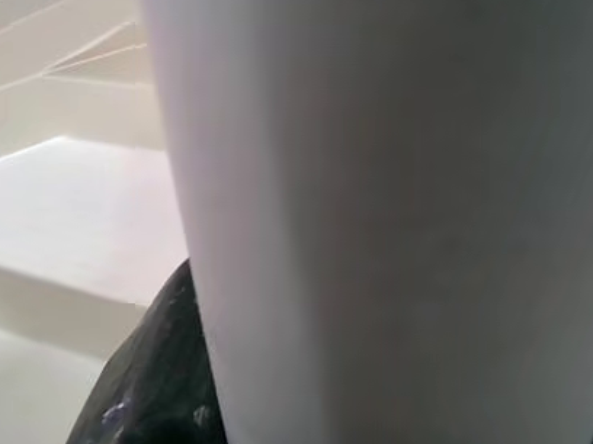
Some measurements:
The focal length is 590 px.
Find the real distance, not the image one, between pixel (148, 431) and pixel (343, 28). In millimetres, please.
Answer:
42
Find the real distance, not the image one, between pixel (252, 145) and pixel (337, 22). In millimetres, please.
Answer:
15
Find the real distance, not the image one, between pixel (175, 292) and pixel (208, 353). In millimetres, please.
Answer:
10
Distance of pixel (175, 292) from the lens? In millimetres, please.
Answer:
71
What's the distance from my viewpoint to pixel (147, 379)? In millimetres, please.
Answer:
62
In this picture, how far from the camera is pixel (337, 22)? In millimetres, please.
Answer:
48
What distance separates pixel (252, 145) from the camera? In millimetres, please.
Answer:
57
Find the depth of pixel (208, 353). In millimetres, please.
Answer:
65
